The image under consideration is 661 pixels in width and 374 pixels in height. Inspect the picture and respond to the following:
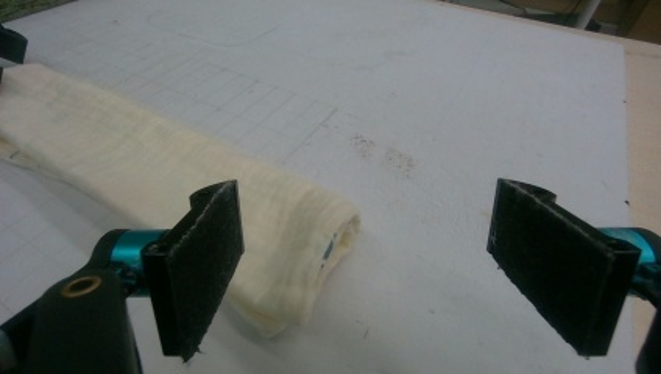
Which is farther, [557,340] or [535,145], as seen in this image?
[535,145]

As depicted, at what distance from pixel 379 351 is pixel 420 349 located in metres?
0.017

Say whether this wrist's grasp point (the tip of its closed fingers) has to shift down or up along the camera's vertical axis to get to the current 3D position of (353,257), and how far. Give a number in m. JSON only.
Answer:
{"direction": "down", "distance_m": 0.028}

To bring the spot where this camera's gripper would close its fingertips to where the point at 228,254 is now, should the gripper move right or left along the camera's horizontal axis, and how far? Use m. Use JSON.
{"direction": "left", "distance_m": 0.036}

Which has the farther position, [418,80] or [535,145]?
[418,80]

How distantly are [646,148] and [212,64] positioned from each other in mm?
345

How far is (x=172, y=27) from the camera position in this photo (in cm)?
36.2

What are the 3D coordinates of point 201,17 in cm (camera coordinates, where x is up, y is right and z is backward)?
(19.2, -14.4, -38.0)

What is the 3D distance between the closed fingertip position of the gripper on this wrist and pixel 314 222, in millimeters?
42

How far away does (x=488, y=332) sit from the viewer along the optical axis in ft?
0.488

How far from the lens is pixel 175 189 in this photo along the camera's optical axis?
180mm

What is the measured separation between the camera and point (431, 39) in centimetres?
34.7

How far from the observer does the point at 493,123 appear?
249 mm

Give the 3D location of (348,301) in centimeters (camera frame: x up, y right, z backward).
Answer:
(-5.3, 0.9, -15.8)

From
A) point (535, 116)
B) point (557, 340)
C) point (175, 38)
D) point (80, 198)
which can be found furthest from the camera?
point (175, 38)

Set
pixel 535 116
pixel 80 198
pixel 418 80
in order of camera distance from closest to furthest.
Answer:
1. pixel 80 198
2. pixel 535 116
3. pixel 418 80

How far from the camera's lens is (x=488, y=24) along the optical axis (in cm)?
37.5

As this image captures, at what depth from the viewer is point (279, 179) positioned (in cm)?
17.3

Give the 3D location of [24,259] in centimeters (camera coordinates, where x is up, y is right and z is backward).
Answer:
(-3.7, -15.5, -17.1)

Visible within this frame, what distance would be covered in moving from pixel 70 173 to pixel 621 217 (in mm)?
311

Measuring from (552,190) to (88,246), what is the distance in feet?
0.874

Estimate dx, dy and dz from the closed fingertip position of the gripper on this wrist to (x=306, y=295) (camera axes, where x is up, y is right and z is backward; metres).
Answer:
(-0.034, -0.018, -0.020)

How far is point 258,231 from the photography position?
157mm

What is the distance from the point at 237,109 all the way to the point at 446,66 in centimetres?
19.1

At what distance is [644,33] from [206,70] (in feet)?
7.276

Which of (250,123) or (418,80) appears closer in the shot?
(250,123)

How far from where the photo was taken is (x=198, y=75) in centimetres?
29.3
